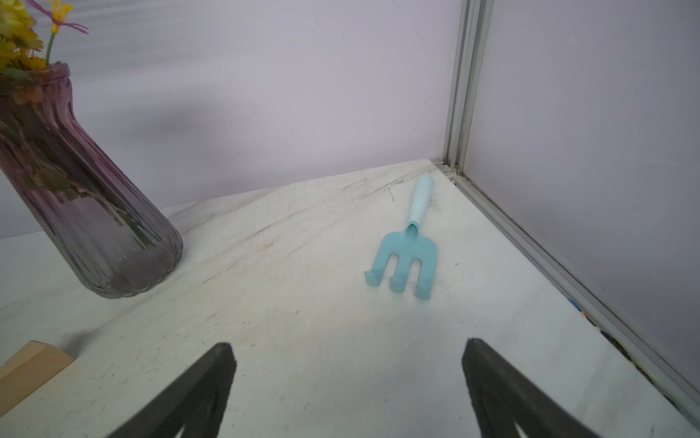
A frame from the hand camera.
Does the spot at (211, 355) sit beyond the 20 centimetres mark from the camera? no
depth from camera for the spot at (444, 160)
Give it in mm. ~512 millimetres
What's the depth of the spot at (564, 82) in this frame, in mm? ~281 millimetres
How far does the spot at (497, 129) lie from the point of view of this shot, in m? ~0.390 metres
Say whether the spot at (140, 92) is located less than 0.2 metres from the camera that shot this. no
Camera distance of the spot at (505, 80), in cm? ~35.8 centimetres
